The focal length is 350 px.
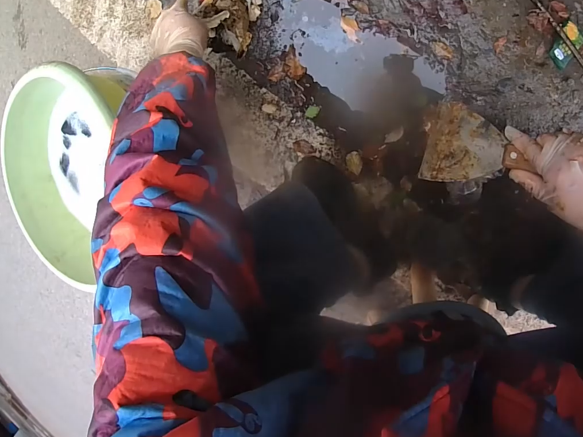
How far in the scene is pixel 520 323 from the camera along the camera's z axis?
640mm

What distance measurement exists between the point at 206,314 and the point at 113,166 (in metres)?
0.153

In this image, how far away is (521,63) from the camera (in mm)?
439

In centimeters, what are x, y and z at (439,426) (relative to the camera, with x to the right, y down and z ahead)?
(6.9, 11.0, 14.6)

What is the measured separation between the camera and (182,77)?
0.340 meters

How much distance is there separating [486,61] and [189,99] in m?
0.457

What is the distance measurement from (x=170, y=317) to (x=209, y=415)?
6.3 cm

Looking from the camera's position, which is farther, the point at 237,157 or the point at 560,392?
the point at 237,157

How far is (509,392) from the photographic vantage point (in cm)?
15.9

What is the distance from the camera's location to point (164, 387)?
167 mm

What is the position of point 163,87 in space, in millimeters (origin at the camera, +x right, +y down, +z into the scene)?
(-141, -132, 336)

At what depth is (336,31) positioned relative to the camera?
518mm

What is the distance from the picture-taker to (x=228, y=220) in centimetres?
29.1

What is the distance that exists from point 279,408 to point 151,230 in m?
0.132

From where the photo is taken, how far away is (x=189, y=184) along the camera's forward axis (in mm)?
271

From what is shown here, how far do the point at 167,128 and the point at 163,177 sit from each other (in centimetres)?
6.0

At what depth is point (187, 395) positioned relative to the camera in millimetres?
176

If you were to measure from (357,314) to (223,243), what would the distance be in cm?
54.1

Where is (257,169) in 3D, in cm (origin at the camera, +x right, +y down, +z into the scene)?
(-6.4, -9.0, 65.0)
